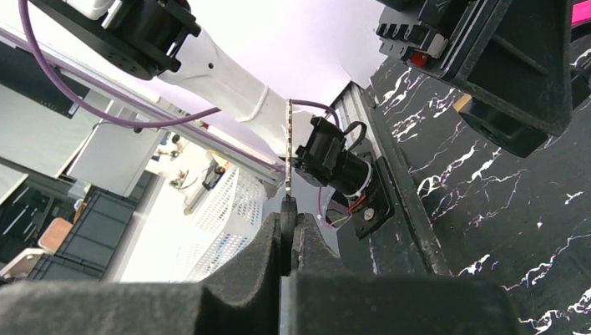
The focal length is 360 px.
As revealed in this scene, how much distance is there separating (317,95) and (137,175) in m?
0.628

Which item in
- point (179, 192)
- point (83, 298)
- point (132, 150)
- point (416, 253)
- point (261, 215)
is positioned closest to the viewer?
point (83, 298)

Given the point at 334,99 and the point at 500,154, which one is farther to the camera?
the point at 334,99

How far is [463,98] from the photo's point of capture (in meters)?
0.460

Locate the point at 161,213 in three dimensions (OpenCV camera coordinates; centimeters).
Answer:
(-83.8, 28.9, 229.7)

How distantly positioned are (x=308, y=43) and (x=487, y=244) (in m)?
0.563

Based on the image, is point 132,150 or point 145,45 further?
point 132,150

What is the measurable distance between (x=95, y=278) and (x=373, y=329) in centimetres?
255.5

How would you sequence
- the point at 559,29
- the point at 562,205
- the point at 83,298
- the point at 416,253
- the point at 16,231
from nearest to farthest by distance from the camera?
the point at 83,298
the point at 559,29
the point at 562,205
the point at 416,253
the point at 16,231

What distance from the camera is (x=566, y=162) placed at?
315 millimetres

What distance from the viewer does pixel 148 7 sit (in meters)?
0.371

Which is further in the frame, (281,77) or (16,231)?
(16,231)

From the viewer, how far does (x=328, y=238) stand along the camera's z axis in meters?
0.595

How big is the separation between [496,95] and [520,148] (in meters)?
0.045

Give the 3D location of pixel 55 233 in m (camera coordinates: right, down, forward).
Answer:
(-1.444, 0.398, 2.213)

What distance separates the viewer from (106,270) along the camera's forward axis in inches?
88.50

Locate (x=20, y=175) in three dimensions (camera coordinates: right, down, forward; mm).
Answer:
(-2057, 58, 2769)

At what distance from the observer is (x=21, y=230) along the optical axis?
255.5 cm

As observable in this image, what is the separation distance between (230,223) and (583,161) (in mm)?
638

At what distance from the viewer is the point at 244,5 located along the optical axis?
2.365 ft

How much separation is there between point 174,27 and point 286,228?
0.339 m

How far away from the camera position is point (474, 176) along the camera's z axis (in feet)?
1.304

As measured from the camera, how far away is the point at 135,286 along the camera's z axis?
33mm
